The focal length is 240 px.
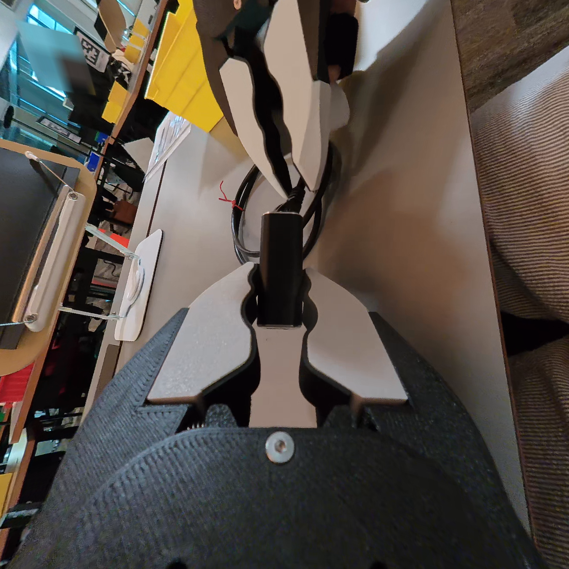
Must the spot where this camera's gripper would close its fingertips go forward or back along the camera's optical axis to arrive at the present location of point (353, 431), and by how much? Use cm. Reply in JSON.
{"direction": "back", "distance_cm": 9.2}

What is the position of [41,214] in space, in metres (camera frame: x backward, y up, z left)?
(-0.355, 0.105, 0.361)

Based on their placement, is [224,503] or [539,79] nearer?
[224,503]

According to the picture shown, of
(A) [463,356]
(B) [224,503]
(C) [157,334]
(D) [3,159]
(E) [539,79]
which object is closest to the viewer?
(B) [224,503]

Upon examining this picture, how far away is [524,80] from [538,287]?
189 millimetres

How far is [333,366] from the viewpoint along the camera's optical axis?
71mm

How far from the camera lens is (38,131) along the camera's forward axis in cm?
399.5

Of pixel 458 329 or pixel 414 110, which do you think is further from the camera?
pixel 414 110

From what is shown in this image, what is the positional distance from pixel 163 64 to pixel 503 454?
0.497 meters

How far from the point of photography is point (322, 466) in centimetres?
4.7

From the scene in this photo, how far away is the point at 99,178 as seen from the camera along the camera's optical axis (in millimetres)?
3694

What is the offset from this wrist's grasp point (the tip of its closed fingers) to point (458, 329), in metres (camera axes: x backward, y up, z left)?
(0.026, -0.032, -0.088)

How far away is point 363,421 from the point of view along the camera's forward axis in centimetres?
6.4

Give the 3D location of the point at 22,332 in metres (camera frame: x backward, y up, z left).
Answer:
(-0.316, -0.064, 0.347)

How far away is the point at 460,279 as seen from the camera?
0.123 m

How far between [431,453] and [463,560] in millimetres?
17

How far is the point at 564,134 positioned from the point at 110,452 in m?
0.297

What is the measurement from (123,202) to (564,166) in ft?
16.072

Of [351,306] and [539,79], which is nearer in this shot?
[351,306]

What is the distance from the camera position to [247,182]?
0.921 ft

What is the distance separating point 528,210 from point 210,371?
0.248m

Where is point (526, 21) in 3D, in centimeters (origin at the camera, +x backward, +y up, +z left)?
(-76.9, 84.8, -77.9)

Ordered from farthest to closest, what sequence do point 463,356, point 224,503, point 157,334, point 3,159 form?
1. point 3,159
2. point 463,356
3. point 157,334
4. point 224,503

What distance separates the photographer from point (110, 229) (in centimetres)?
473.8

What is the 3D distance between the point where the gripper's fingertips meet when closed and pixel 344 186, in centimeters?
9.6

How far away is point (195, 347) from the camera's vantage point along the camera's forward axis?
3.05 inches

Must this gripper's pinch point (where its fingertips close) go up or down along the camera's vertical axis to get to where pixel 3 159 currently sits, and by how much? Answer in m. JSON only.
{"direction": "up", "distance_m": 0.175}
